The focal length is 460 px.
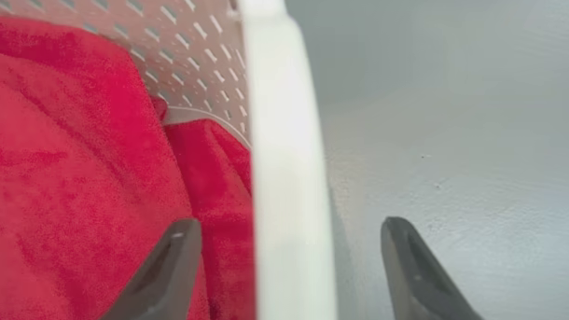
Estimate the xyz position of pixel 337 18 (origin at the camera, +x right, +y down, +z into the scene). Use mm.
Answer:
(29, -76, 258)

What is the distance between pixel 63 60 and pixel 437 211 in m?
0.164

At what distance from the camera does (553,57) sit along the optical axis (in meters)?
0.231

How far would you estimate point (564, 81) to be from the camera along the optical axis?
22.7cm

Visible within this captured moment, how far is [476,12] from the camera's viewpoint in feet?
0.807

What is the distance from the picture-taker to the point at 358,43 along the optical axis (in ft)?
0.815

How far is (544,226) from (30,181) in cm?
21.1

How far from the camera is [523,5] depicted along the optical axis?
0.793 ft

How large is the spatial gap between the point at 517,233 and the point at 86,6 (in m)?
0.201

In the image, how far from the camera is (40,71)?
0.166 metres

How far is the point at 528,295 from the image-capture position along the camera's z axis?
189 millimetres

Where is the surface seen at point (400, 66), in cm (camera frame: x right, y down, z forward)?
(6.1, -4.8, 24.5)

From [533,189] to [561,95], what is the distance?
0.165 ft

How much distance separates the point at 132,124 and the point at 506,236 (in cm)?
16.7

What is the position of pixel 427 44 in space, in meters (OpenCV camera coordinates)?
(0.076, -0.060, 0.247)

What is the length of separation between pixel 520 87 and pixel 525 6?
4.4 cm

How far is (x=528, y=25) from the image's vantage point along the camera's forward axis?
238 millimetres

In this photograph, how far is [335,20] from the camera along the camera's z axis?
257 mm
